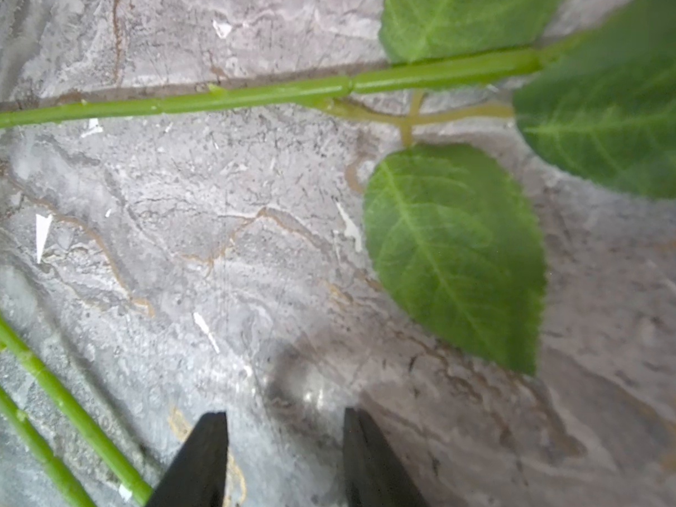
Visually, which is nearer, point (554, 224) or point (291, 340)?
point (554, 224)

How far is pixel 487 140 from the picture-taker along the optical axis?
9.0 centimetres

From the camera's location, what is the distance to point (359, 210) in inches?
3.93

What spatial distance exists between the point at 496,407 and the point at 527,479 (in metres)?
0.015

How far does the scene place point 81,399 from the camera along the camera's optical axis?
0.136 m

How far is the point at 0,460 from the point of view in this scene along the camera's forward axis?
0.154 metres

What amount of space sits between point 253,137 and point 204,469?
0.259 ft

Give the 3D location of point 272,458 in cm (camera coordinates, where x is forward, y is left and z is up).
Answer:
(11.3, 2.0, -5.5)

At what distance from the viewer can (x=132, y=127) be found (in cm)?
12.0

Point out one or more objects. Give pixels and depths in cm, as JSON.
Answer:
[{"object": "smooth stem", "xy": [238, 96], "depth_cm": 9.4}]

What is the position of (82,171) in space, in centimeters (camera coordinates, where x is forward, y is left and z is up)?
(12.8, 9.7, 2.9)

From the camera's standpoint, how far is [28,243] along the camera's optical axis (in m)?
0.140

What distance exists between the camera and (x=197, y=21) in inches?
4.31

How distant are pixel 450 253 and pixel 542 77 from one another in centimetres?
3.5

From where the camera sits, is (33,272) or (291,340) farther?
(33,272)

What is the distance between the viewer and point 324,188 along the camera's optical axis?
0.102 m

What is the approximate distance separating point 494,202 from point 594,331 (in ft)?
0.110
